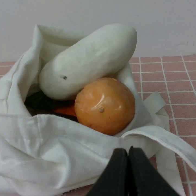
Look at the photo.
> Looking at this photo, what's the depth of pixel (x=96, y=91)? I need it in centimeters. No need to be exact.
The depth is 25 centimeters.
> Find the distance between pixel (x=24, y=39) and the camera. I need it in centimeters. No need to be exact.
59 centimeters or so.
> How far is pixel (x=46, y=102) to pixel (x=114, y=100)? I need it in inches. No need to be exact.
Close to 4 inches.
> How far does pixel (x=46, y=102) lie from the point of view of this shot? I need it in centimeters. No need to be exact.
It's about 31 centimeters away.
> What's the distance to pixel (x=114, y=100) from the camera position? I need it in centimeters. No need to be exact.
About 24 centimeters from the camera.
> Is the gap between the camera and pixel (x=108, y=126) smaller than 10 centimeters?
no
